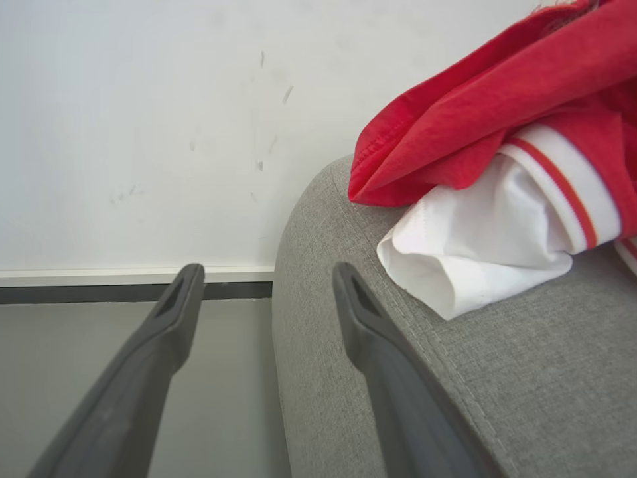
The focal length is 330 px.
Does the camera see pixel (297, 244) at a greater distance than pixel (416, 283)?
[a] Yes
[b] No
[a]
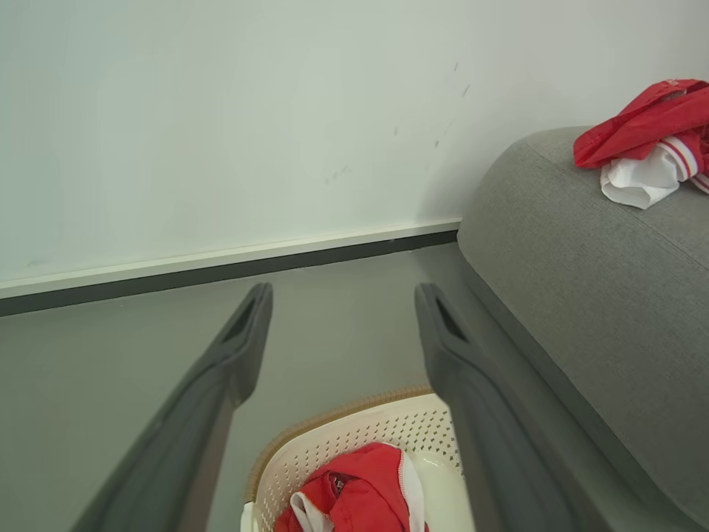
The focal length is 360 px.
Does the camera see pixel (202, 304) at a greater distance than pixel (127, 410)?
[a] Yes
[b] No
[a]
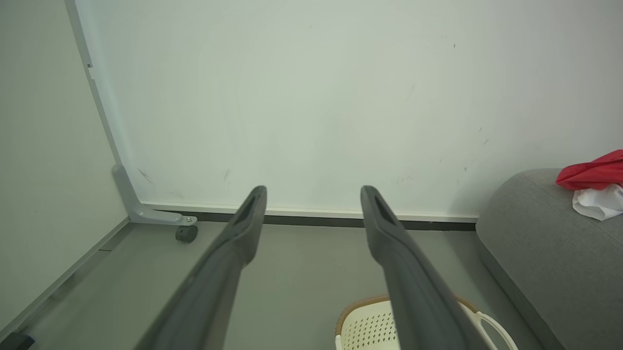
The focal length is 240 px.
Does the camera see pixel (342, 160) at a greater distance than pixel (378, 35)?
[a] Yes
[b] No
[a]
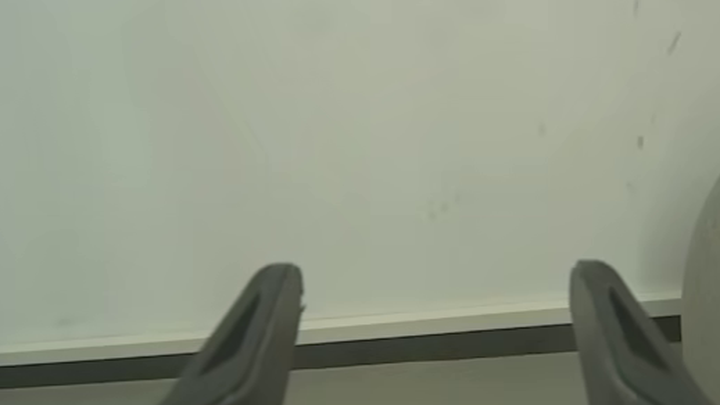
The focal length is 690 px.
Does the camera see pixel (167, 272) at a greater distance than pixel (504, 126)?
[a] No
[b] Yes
[b]
